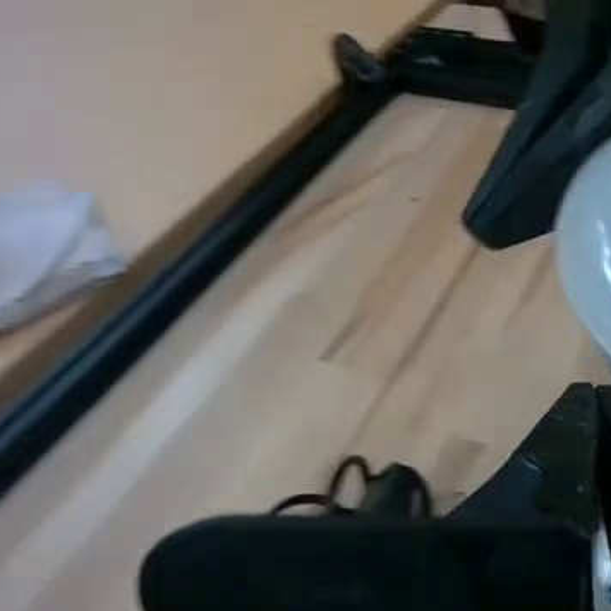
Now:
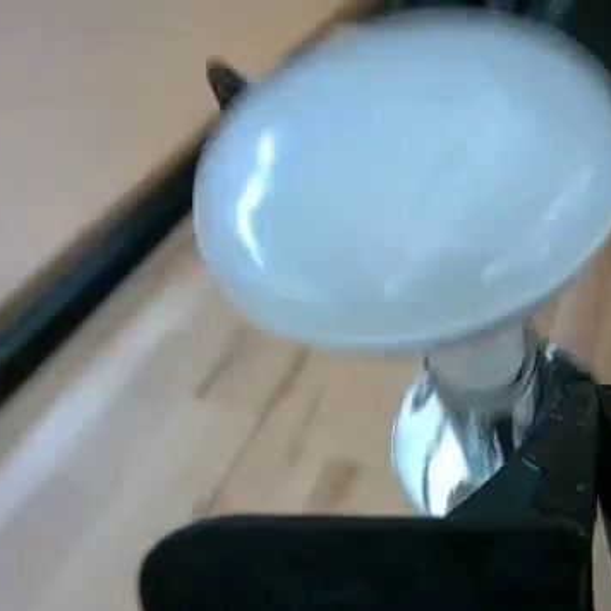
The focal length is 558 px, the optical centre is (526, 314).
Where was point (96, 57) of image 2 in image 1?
[221, 23]
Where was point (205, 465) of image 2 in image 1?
[335, 425]
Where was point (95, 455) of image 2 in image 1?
[233, 404]
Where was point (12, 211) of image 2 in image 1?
[151, 167]
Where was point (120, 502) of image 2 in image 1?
[258, 450]
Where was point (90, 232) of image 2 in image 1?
[219, 191]
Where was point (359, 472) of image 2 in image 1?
[483, 448]
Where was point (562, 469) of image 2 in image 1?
on the gripper
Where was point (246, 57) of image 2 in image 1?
[360, 30]
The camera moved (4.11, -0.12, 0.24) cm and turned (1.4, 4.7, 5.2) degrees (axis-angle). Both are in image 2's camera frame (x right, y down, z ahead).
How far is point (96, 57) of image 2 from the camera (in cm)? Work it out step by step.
Match in image 1: (221, 23)
Lens distortion: too large to triangulate
Estimated depth ≈ 58.7 cm
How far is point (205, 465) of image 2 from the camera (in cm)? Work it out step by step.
Match in image 1: (335, 425)
Lens distortion: small
Corrected for the turn = (335, 425) rotated by (-1.4, -4.7, -5.2) degrees = (293, 463)
Parallax in x = 293 - 205 = 88 px
Pixels from centre = 293 - 526 = -233 px
Depth = (focal length * move right - pixels from centre * move ahead) / parallax = (558 * 4.11 - (-233) * 0.24) / 88 = (2293.38 - (-55.92)) / 88 = 2349.3 / 88 = 26.7 cm
